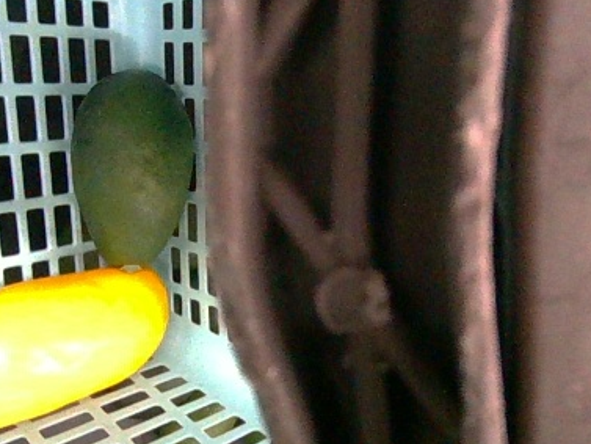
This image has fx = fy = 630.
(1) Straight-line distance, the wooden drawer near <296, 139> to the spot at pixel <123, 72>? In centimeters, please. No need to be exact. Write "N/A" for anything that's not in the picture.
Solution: N/A
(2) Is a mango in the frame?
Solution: Yes.
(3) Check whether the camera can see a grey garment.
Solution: No.
